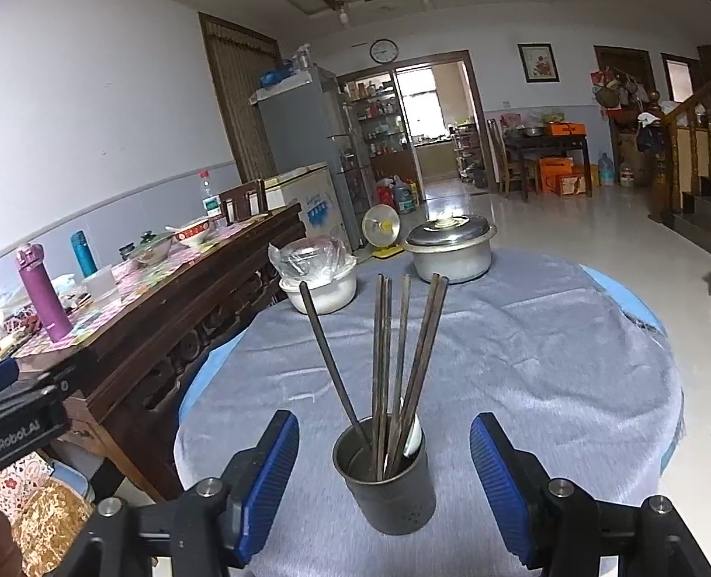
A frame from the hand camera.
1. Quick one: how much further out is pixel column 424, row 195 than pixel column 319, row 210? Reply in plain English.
I'd say 2.44 meters.
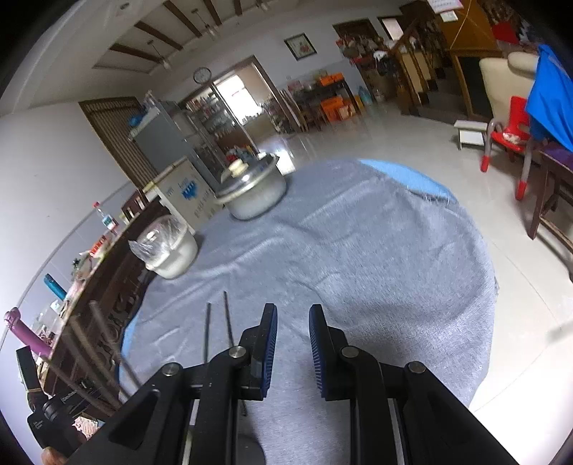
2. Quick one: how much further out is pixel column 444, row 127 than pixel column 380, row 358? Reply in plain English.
I'd say 1.44 meters.
